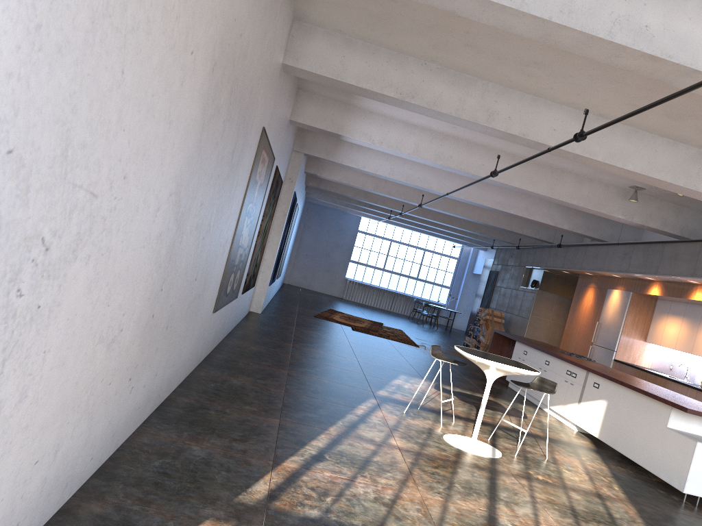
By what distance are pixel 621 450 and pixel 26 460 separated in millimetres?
6985

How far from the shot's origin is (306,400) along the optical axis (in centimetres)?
633

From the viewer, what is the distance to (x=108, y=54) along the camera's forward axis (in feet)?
6.70

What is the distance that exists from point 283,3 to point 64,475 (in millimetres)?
4524

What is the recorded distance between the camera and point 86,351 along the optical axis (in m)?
2.67

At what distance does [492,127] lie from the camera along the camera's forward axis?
7093mm

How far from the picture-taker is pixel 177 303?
448 centimetres

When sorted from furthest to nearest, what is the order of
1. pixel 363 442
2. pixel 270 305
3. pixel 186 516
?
pixel 270 305 → pixel 363 442 → pixel 186 516

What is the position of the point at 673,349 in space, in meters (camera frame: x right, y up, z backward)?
(5.73, -1.42, -11.73)

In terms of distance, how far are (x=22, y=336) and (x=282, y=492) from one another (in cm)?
225

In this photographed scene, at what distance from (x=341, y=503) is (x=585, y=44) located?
361 cm

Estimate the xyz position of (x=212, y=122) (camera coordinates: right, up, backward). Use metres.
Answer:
(-1.08, 1.01, -3.96)

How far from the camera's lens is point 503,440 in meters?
6.99

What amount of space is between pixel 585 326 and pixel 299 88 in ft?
27.4

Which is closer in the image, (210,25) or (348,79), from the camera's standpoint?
(210,25)

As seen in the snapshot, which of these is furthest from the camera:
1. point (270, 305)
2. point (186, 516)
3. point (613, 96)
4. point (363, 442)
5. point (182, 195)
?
point (270, 305)

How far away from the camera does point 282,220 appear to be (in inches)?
499

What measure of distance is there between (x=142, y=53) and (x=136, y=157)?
0.46 meters

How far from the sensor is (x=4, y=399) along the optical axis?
196cm

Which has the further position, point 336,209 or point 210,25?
point 336,209

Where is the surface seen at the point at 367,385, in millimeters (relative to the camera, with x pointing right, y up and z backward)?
(-118, -1450, -8017)

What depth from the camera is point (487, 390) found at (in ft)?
20.6

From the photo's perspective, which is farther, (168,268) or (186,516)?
(168,268)
